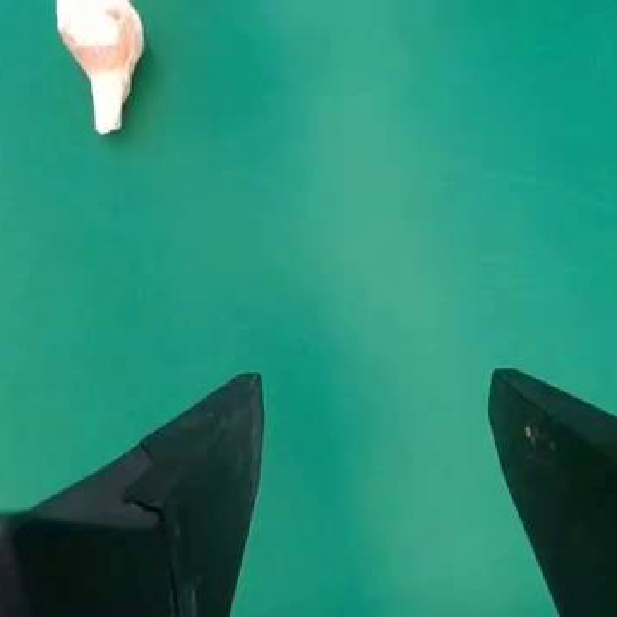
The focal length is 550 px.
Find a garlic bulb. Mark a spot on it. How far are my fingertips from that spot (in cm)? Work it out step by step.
Where the fingertips would meet: pixel (366, 400), depth: about 10.9 cm
Garlic bulb: pixel (113, 53), depth: about 26.9 cm
Forward = object depth - fingertip depth = 26.9 - 10.9 = 16.0 cm
Right of the fingertips: about -10.9 cm
Down from the fingertips: about -14.3 cm
Distance = sqrt(forward^2 + right^2 + down^2) = sqrt(16.0^2 + (-10.9)^2 + (-14.3)^2) = 24.1 cm
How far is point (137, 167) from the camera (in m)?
0.295
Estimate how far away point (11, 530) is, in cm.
3.7
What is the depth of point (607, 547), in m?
0.068
